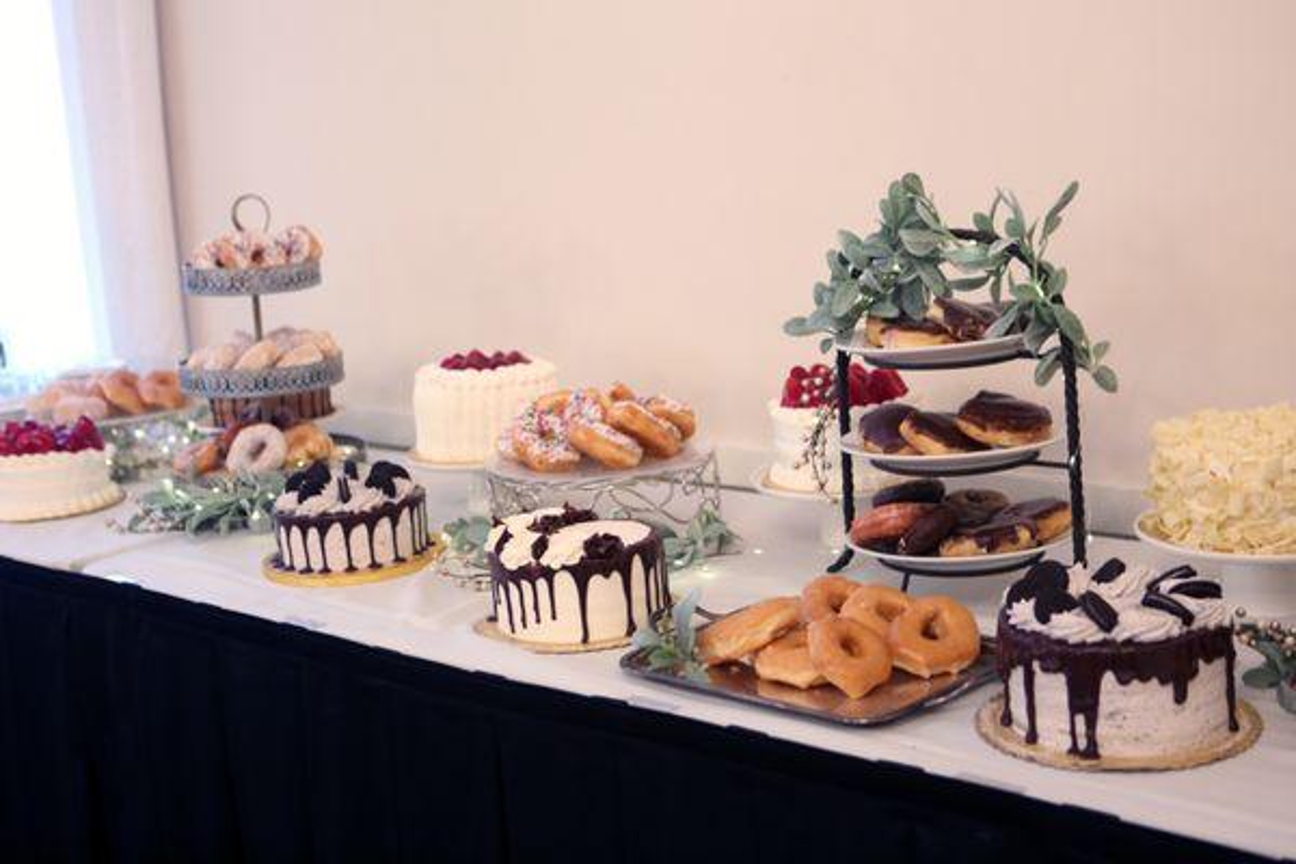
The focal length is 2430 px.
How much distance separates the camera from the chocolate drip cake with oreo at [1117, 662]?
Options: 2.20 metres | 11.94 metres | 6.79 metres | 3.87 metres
2.20 metres

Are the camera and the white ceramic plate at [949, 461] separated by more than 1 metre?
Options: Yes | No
Yes

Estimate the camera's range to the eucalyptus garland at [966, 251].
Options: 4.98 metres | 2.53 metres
2.53 metres

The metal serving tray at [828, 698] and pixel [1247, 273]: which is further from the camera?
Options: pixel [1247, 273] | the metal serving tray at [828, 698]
pixel [1247, 273]

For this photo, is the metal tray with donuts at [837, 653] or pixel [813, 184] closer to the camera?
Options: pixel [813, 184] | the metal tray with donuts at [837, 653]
the metal tray with donuts at [837, 653]

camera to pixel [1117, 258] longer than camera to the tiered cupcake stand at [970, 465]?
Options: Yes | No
Yes

